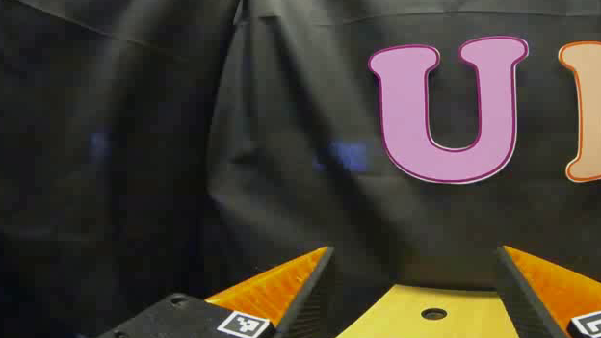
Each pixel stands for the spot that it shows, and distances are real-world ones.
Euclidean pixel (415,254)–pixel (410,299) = 135 mm
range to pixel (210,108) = 830 mm
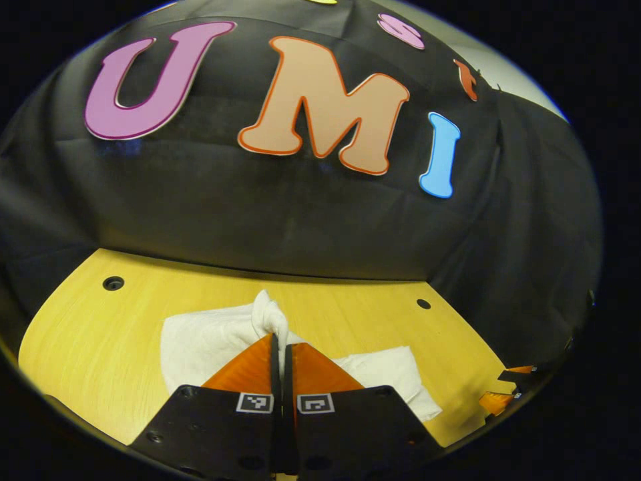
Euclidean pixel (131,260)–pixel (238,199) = 359 mm
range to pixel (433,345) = 438 mm
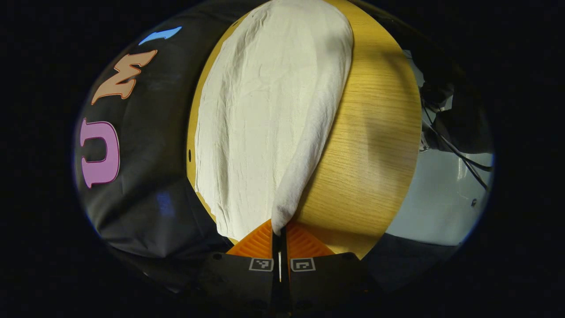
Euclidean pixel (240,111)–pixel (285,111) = 80 mm
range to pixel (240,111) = 170 mm
